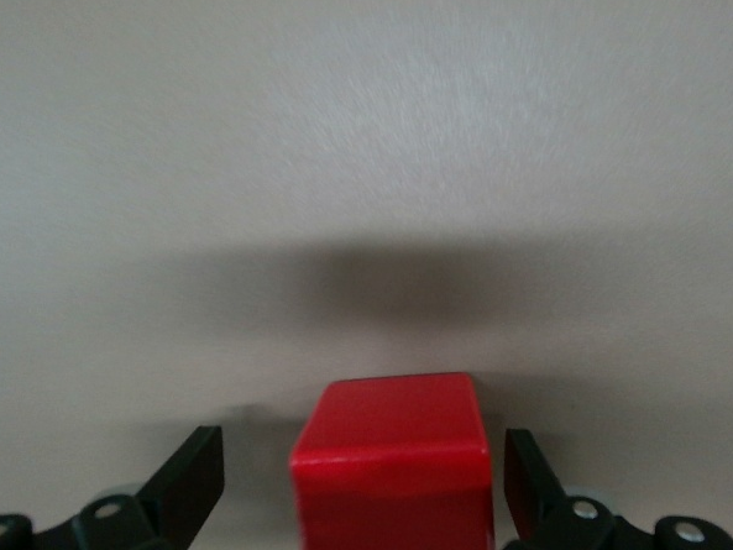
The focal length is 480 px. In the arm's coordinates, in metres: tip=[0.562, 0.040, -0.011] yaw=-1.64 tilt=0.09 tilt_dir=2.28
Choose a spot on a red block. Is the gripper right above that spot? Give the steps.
Red block: at (398, 459)
Spot straight below the gripper: (365, 439)
Gap right in the image ≈ 0.015 m
Gap up in the image ≈ 0.022 m, after correcting for the viewing angle (in raw pixels, the point is below the landing spot)
Image right, in the arm's axes = (cos(yaw), sin(yaw)) = (cos(-1.64), sin(-1.64)) = (-0.069, -0.998)
Image up, in the arm's axes = (-sin(yaw), cos(yaw)) = (0.998, -0.069)
Move = gap right · image right + gap up · image up = 0.015 · (-0.069, -0.998) + 0.022 · (0.998, -0.069) = (0.021, -0.016) m
New position = tip + move = (0.562, 0.040) + (0.021, -0.016) = (0.583, 0.024) m
Length of the move = √(0.021² + (-0.016)²) = 0.026 m
Lined up (within 0.02 m)? 0.026 ≥ 0.02, so no
